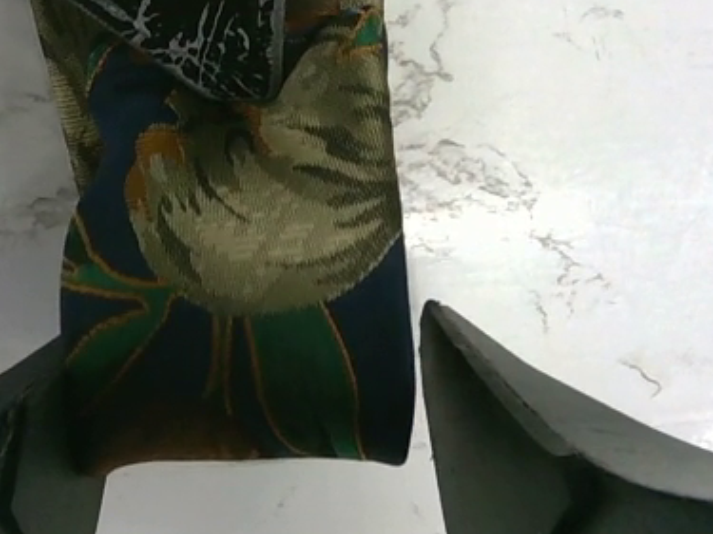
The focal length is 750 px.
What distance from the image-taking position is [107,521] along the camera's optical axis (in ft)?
0.55

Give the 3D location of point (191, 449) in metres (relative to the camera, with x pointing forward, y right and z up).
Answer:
(0.116, -0.026, -0.028)

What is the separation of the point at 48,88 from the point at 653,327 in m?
0.14

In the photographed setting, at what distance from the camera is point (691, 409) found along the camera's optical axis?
0.612ft

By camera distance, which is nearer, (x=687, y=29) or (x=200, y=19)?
(x=200, y=19)

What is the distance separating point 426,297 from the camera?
0.534ft

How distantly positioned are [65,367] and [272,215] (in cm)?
3.9

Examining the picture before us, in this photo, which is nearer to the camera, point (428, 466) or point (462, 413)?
point (462, 413)

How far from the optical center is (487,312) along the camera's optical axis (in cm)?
16.7

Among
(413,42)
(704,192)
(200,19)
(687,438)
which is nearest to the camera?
(200,19)

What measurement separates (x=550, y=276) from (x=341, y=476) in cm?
6.5

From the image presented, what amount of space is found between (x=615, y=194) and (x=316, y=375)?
8.3 cm

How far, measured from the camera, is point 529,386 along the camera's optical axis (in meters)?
0.10

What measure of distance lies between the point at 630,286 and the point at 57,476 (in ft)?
0.41

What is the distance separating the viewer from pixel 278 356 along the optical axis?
114 millimetres

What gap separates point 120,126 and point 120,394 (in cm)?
4.2

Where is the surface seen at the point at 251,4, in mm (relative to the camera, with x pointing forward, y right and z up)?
(100, -14, 36)

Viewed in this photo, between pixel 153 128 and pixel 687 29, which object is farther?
pixel 687 29

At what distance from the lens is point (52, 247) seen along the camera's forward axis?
14.3 cm

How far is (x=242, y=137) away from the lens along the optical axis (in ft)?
0.37

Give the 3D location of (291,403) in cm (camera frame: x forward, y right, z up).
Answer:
(11.6, -1.0, -2.1)

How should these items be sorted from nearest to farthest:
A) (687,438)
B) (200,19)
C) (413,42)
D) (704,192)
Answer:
(200,19), (413,42), (704,192), (687,438)

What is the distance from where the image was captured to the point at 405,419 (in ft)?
0.40
